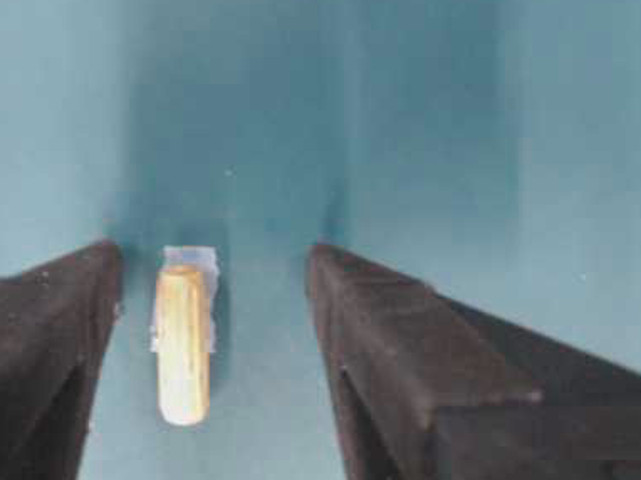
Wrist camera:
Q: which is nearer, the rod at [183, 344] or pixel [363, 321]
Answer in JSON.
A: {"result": "pixel [363, 321]"}
